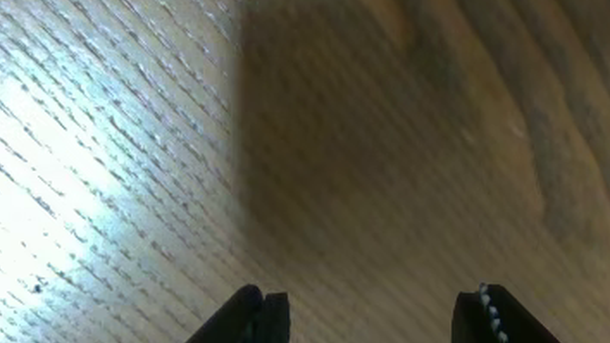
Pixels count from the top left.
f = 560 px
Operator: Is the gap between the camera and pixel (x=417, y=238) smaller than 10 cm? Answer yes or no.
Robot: No.
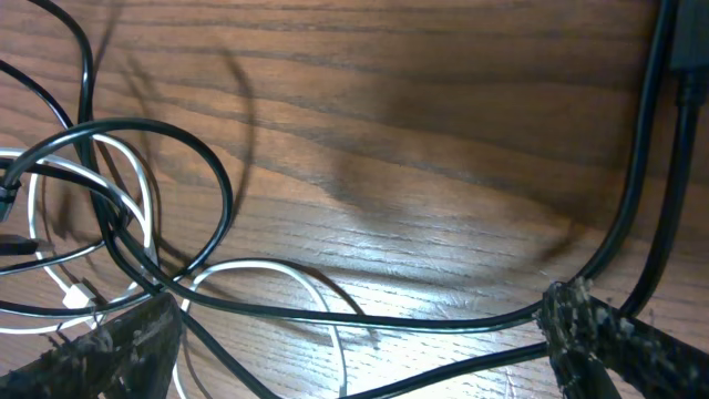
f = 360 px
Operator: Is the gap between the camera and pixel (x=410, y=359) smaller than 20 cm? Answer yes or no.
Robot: Yes.
